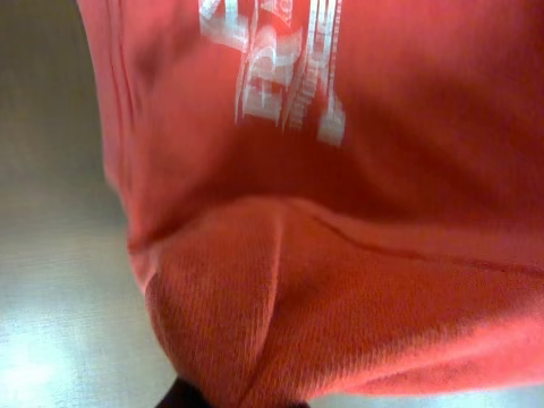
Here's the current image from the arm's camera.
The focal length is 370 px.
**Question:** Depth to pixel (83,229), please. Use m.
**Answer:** 0.213m.

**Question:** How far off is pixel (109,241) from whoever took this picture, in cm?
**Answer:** 21.7cm.

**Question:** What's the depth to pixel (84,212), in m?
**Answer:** 0.210m.

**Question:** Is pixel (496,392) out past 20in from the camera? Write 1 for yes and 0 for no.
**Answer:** 0

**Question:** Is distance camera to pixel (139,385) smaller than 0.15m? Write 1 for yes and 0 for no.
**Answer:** 0

